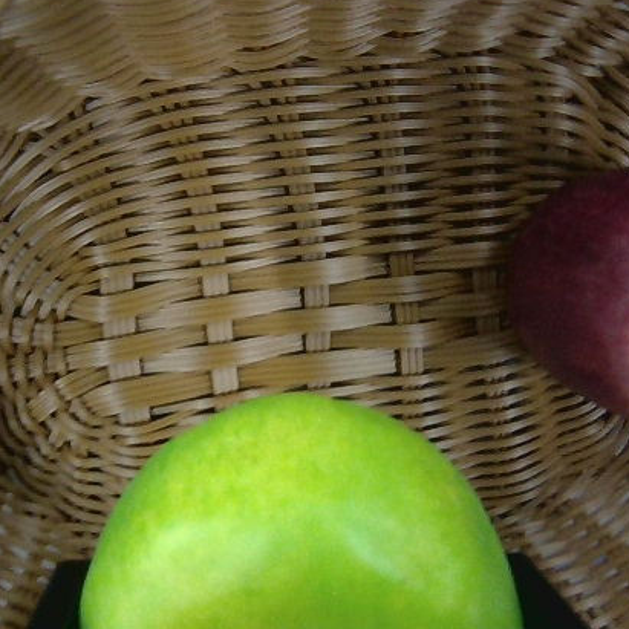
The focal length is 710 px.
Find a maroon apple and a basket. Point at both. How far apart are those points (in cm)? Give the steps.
Maroon apple: at (615, 265), depth ~ 19.7 cm
Basket: at (77, 204), depth ~ 23.0 cm
Difference in the image plane ~ 15.8 cm
Depth difference = 23.0 - 19.7 = 3.3 cm
Total distance = sqrt(difference in the image plane**2 + depth difference**2) = sqrt(15.8**2 + 3.3**2) = 16.1 cm
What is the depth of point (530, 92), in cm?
24.8
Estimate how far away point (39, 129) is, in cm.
22.3
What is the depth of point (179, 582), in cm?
12.2
